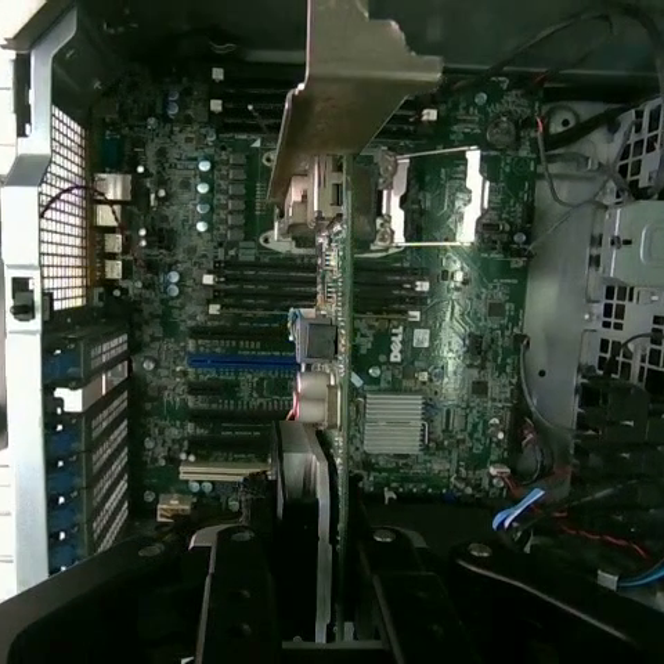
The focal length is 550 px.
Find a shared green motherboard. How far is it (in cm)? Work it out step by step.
Position in the image: (432, 324)
Edge pixels: (122, 295), (523, 298)
Size in pixels = √((523 − 122)² + (298 − 295)²) = 401 px
Physical size ≈ 29.0 cm
Depth = focal length × physical size ÷ size in pixels = 550 × 29.0 ÷ 401 = 39.8 cm
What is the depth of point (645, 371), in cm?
35.7
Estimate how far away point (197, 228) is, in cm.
38.2
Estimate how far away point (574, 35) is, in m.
0.311
